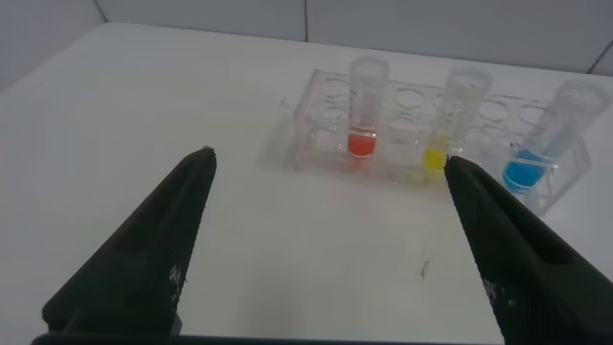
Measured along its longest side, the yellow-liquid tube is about 0.102 m.
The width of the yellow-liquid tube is 0.028 m.
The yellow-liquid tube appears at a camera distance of 0.256 m.
